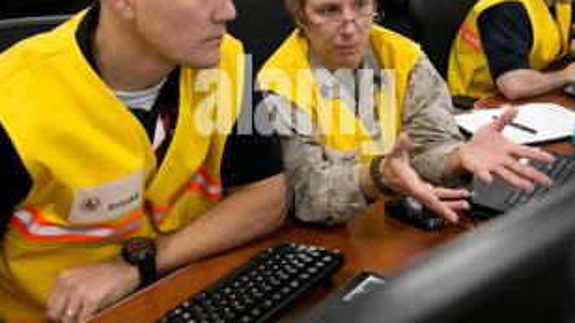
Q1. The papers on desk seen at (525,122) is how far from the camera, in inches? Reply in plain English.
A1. The distance from the camera to the papers on desk seen at (525,122) is 83.5 inches.

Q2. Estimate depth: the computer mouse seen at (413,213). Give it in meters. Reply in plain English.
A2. The camera is separated from the computer mouse seen at (413,213) by 1.658 meters.

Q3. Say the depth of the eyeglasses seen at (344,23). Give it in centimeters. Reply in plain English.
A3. The estimated depth of the eyeglasses seen at (344,23) from the camera is 187.2 centimeters.

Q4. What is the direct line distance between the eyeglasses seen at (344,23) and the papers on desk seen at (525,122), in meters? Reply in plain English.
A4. From the eyeglasses seen at (344,23) to the papers on desk seen at (525,122) it is 0.480 meters.

